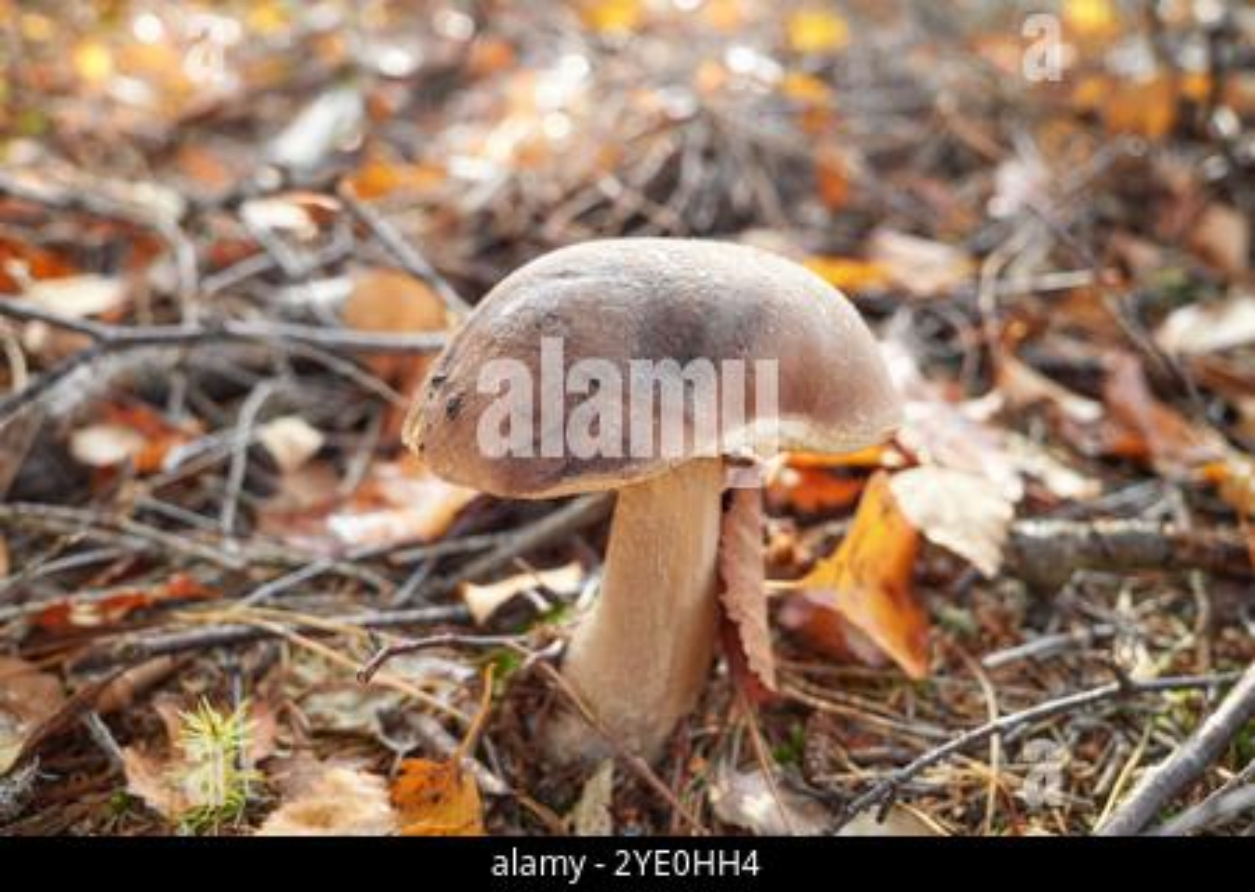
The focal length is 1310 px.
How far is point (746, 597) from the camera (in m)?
0.287
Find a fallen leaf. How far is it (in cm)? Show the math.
Position in the image: (746, 581)
Edges: (734, 489), (768, 689)
Span in the image = √((768 - 734)² + (689 - 489)²) = 203 px
Real span ≈ 4.5 cm
Distance from the camera = focal length · real span / span in the image = 1310 · 4.5 / 203 = 29.0 cm
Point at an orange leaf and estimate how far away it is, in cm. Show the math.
Position in the image: (879, 578)
Edges: (868, 483), (910, 675)
Span in the image = √((910 - 868)² + (675 - 483)²) = 197 px
Real span ≈ 4.7 cm
Distance from the camera = focal length · real span / span in the image = 1310 · 4.7 / 197 = 31.3 cm
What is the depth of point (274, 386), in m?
0.413
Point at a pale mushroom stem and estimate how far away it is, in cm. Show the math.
Position in the image: (648, 617)
Edges: (606, 754), (695, 461)
Span in the image = √((695 - 606)² + (754 - 461)²) = 306 px
Real span ≈ 6.6 cm
Distance from the camera = focal length · real span / span in the image = 1310 · 6.6 / 306 = 28.3 cm
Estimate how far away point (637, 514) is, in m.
0.276
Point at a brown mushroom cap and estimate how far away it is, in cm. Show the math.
Position in the image: (656, 327)
Edges: (428, 377), (868, 338)
Span in the image = √((868 - 428)² + (377 - 338)²) = 442 px
Real span ≈ 8.5 cm
Distance from the camera = focal length · real span / span in the image = 1310 · 8.5 / 442 = 25.2 cm
